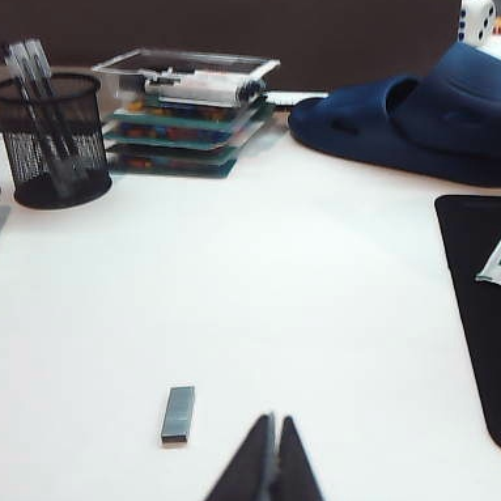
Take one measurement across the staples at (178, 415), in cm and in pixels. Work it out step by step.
Physical span ≈ 3.4 cm
Edge pixels: (172, 447), (184, 387)
Span in pixels = √((184 - 172)² + (447 - 387)²) = 61 px
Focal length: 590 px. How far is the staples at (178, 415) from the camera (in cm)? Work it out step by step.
Depth = focal length · physical span / span in pixels = 590 · 3.4 / 61 = 32.9 cm
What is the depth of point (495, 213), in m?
0.516
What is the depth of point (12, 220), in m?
0.504
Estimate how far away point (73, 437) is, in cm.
30.1
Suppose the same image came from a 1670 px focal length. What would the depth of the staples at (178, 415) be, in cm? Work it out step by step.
Depth = focal length · physical span / span in pixels = 1670 · 3.4 / 61 = 93.1 cm
